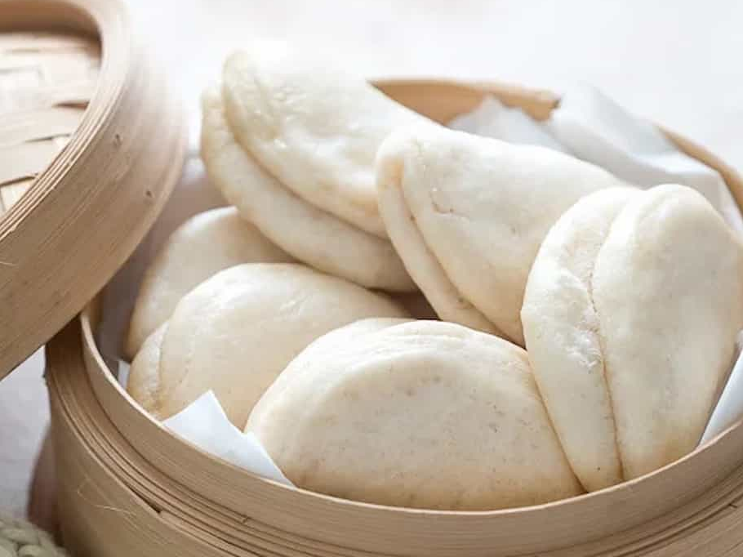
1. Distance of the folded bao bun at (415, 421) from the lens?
65.2 cm or so.
